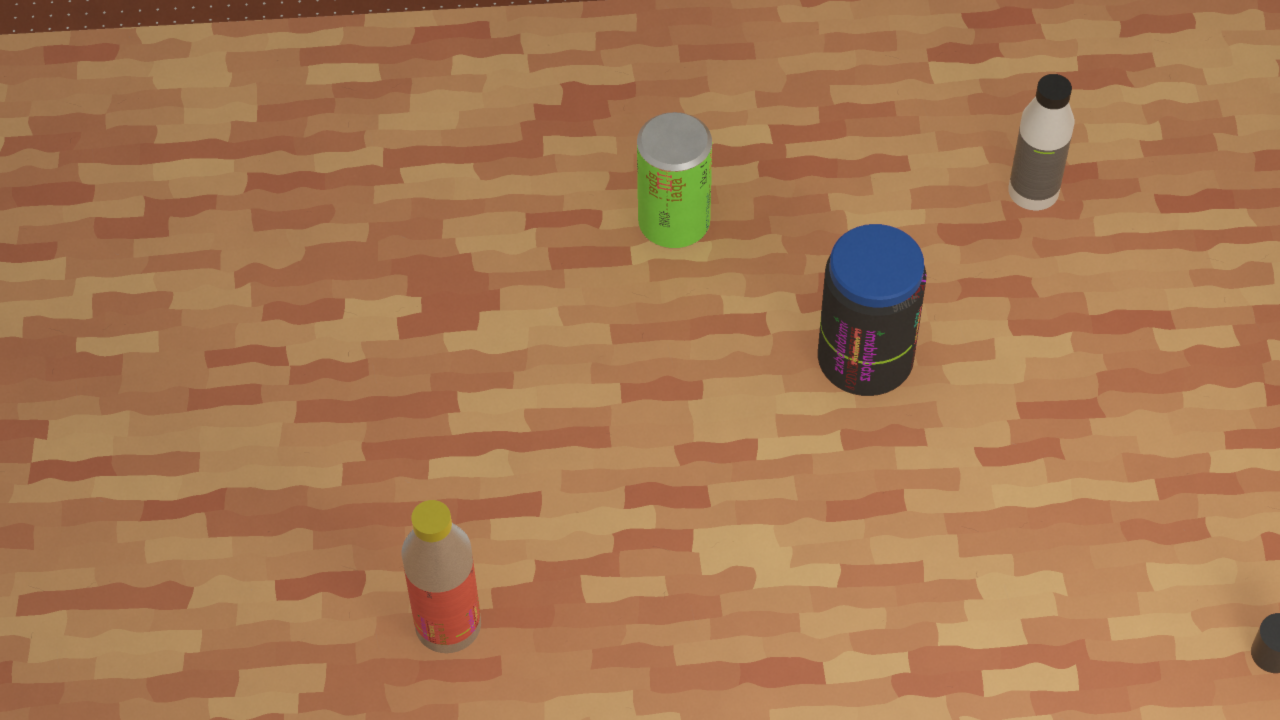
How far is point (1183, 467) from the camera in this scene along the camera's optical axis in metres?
2.097

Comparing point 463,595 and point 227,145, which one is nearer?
point 463,595

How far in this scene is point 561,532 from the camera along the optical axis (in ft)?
6.781

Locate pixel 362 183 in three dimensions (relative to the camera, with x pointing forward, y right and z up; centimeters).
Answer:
(227.5, -25.8, 16.4)

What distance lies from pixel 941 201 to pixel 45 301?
0.819 metres

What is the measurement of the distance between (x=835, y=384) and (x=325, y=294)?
0.466 m

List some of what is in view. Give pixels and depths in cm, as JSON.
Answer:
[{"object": "jar", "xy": [871, 309], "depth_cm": 203.0}, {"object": "bottle", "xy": [1042, 145], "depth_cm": 217.3}]

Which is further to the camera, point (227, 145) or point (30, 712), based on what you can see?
point (227, 145)

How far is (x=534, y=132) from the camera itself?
2307 millimetres

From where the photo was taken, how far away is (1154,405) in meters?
2.132

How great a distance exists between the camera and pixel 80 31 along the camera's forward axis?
2382 mm

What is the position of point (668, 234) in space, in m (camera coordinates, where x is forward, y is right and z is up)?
(2.208, 0.026, 0.113)

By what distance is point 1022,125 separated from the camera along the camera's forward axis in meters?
2.178

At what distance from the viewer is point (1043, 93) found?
2.137 meters

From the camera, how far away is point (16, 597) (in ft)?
6.683

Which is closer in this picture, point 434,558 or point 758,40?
point 434,558

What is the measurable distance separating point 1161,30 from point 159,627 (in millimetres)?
1106

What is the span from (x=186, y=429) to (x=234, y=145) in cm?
31.5
